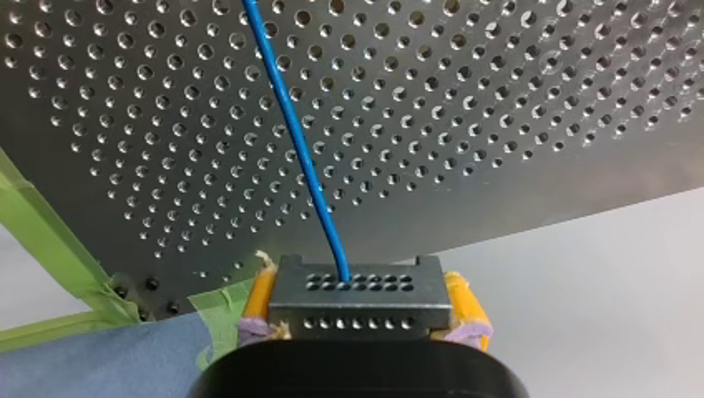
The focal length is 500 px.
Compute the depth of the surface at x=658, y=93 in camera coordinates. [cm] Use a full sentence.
Relative to the camera, the surface at x=658, y=93 sits at a depth of 31.4 centimeters.
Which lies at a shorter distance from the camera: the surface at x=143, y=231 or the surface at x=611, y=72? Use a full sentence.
Comparing the surface at x=143, y=231 with the surface at x=611, y=72, the nearer to the camera is the surface at x=611, y=72.
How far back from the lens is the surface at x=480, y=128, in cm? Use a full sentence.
The surface at x=480, y=128 sits 32.7 centimeters from the camera.
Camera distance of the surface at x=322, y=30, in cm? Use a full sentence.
From the viewpoint of this photo, the surface at x=322, y=30 is 28.6 centimeters away.
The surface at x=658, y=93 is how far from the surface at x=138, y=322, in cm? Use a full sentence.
As the crow flies, the surface at x=138, y=322 to the surface at x=658, y=93 is 42.7 centimeters.
